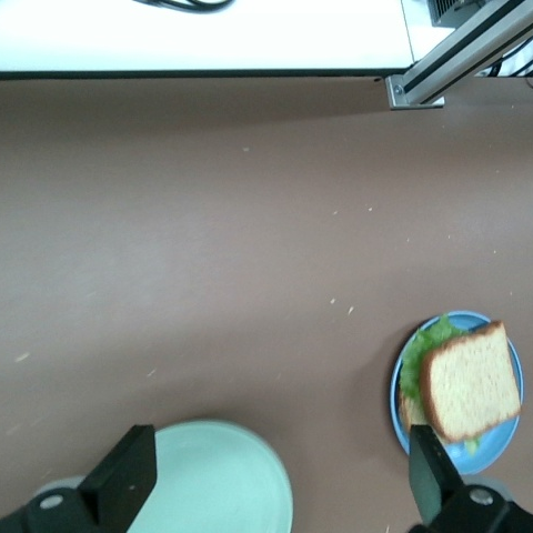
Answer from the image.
1. Are my fingertips within 20 cm of the bread located at 466,378?
no
2. How far must the jaws travel forward to reach the level of the pale green plate located at 222,480, in centimetres? Digits only.
25.3
3. Say the move that gets the fingers lined up with the pale green plate located at 222,480. (in centimetres) Digits only. Count right and down as positive.
[-7.9, 17.1]
